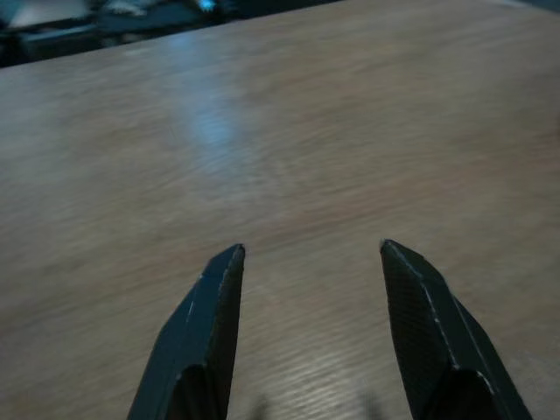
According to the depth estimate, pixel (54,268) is 201 mm from the camera.
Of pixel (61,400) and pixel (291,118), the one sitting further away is pixel (291,118).
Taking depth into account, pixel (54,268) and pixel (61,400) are 79 mm apart.
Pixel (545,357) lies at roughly 147 mm from the camera.
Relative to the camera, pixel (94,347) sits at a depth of 164 mm.
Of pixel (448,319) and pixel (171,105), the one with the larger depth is pixel (171,105).
